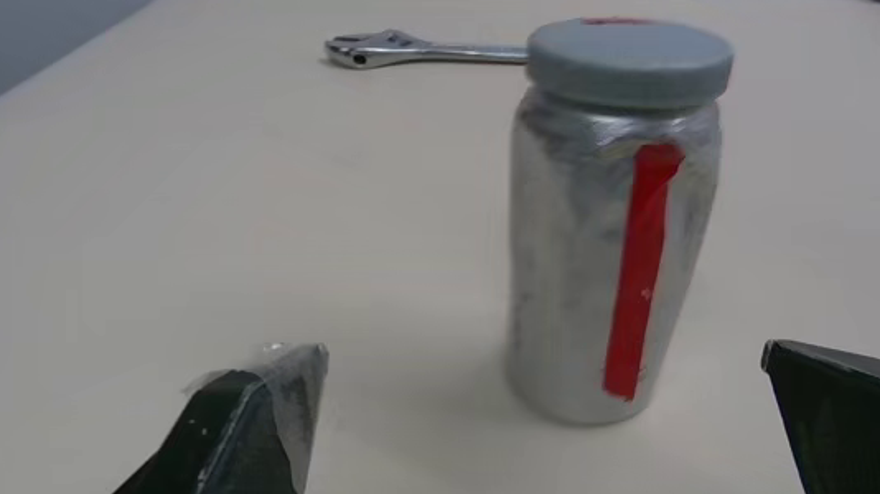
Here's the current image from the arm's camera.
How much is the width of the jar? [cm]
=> ~5.1 centimeters
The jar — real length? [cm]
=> ~11.2 centimeters
